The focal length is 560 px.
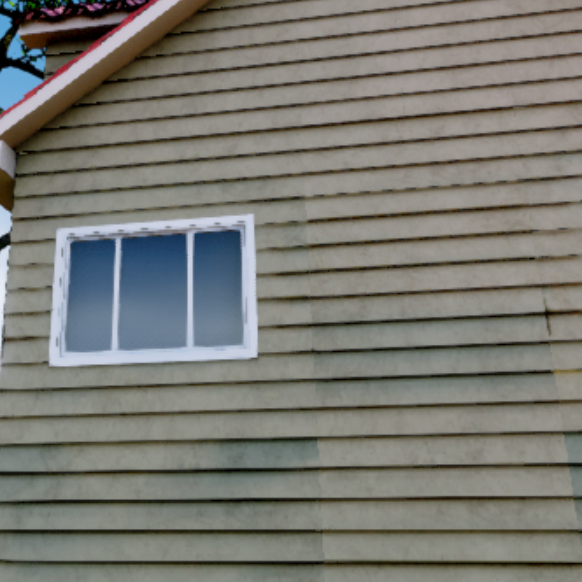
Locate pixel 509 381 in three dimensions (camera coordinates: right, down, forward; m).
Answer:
(1.83, 0.77, 4.92)

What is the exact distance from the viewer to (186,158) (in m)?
5.63

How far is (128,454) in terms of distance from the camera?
16.0 ft

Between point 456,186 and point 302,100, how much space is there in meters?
1.73

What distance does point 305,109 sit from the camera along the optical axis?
570 centimetres

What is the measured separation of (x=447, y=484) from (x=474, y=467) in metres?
0.26

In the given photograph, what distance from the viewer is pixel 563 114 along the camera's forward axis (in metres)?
5.54

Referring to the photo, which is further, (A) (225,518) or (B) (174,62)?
(B) (174,62)

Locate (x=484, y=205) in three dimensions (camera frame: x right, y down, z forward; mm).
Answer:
(1745, -771, 5333)

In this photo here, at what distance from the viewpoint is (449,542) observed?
4600 mm

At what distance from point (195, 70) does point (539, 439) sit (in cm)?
478

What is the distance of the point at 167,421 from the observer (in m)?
4.96

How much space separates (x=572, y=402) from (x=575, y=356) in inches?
15.2

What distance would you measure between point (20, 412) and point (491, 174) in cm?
492

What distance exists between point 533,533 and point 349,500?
4.75ft

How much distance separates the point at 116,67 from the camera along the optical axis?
5.90 m

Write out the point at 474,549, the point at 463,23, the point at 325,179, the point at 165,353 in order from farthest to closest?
the point at 463,23
the point at 325,179
the point at 165,353
the point at 474,549

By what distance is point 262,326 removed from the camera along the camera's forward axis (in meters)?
5.15

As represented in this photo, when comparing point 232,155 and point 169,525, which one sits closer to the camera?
point 169,525

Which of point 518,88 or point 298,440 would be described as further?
point 518,88

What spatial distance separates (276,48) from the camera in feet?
19.4

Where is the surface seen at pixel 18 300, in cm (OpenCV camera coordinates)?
(-271, 10, 533)

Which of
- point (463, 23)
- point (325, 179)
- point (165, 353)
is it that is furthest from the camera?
point (463, 23)
